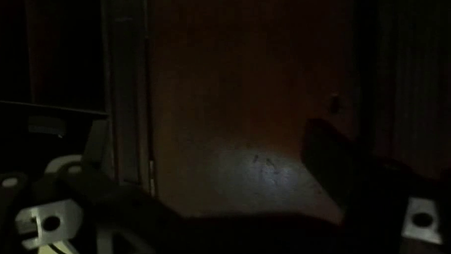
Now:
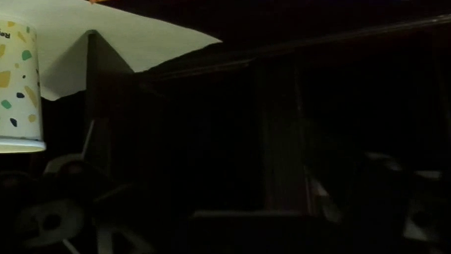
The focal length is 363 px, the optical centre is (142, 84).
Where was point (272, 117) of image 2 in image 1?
[408, 32]
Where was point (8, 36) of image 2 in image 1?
out of view
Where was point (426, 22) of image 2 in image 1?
out of view
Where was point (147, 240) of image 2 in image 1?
on the gripper
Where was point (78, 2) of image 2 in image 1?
out of view
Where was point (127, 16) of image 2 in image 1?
out of view
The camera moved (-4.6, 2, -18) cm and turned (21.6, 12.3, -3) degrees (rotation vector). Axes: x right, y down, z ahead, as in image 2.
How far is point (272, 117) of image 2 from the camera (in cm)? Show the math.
In image 1: (408, 32)
Lens distortion: small
Corrected for the turn = (408, 32) rotated by (-21.6, -12.3, 3) degrees = (306, 180)
Shift in y = 180 - 117 = 63 px
Pixels from centre = 180 - 84 = 96 px
Depth = (focal length * move down - pixels from centre * move ahead) / shift = (363 * 2 - 96 * (-18)) / 63 = (726 - (-1728)) / 63 = 2454 / 63 = 39.0 cm
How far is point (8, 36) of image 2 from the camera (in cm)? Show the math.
In image 1: out of view, so can't triangulate
Estimated depth: about 31.0 cm
